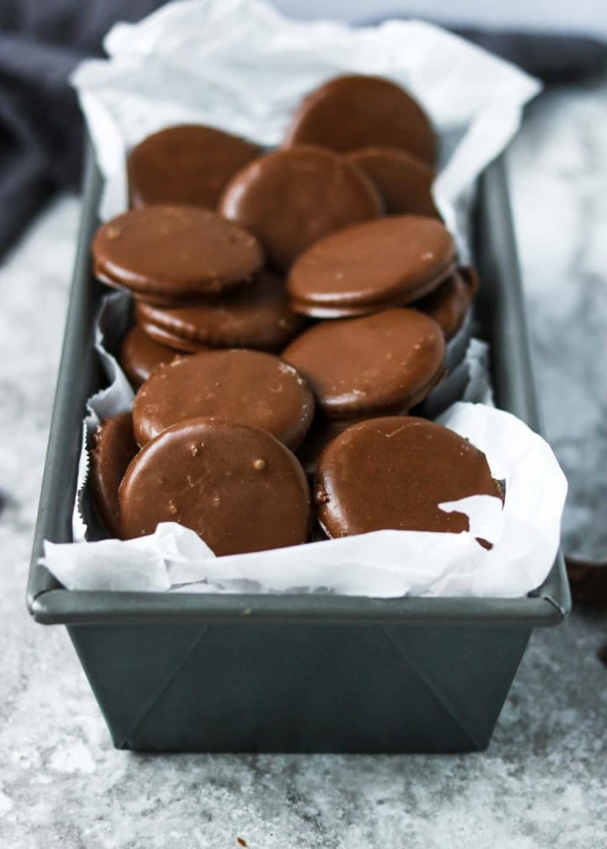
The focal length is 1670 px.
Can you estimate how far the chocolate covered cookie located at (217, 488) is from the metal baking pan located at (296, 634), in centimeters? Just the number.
4.3
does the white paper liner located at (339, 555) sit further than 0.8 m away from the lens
No
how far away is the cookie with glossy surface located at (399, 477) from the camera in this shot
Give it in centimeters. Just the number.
41.4
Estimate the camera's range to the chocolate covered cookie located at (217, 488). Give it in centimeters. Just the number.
40.3
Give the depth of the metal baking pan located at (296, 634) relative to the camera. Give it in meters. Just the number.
0.384
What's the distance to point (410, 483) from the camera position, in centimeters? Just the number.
41.3
